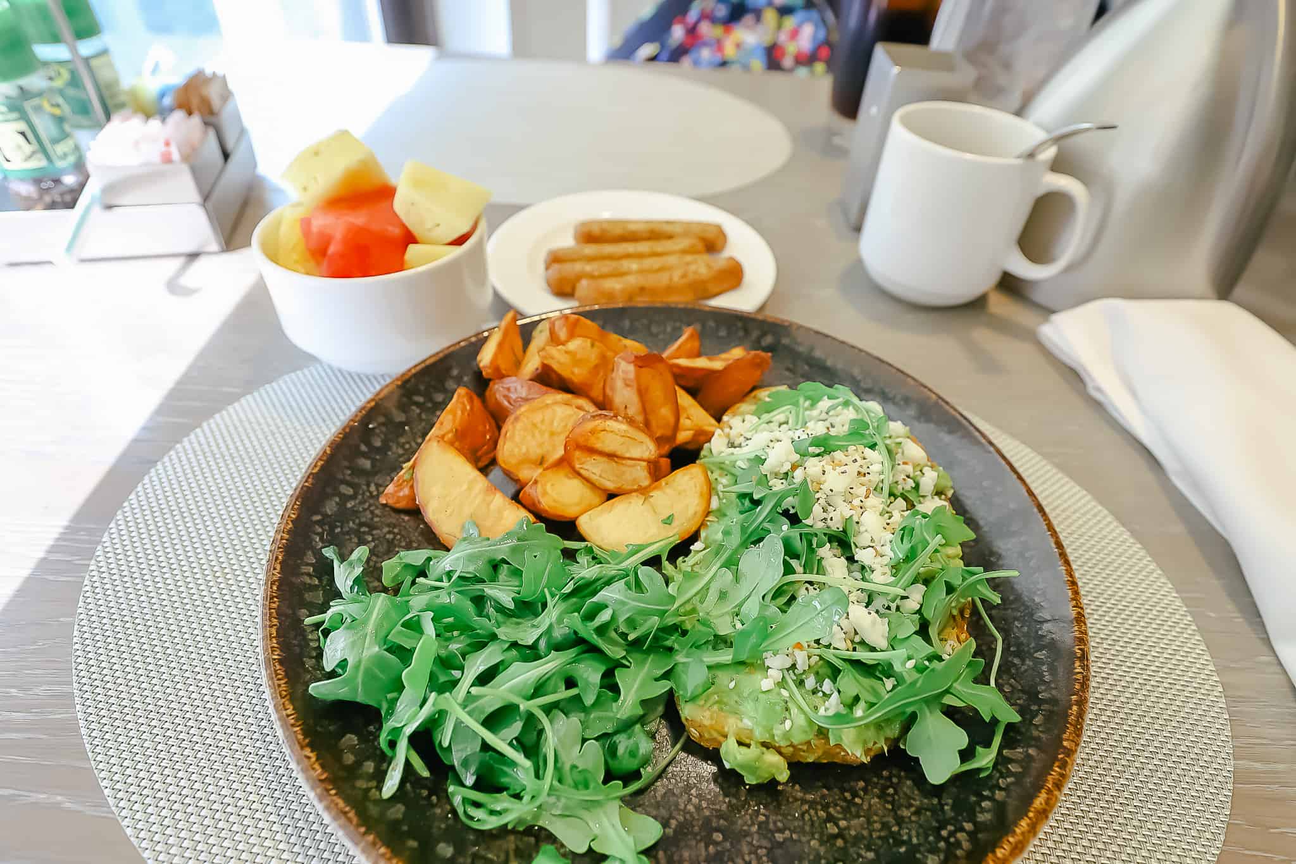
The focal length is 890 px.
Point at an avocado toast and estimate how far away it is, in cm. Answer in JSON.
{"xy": [840, 574], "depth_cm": 30.6}
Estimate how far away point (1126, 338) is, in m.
0.45
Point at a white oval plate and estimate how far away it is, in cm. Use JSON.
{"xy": [569, 210], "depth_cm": 54.4}
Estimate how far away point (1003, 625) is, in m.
0.31
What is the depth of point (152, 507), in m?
0.37
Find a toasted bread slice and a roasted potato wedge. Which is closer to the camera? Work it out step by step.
Toasted bread slice: at (797, 751), depth ~ 27.8 cm
Roasted potato wedge: at (651, 512), depth ~ 32.8 cm
Depths: 27.8 < 32.8
Closer: toasted bread slice
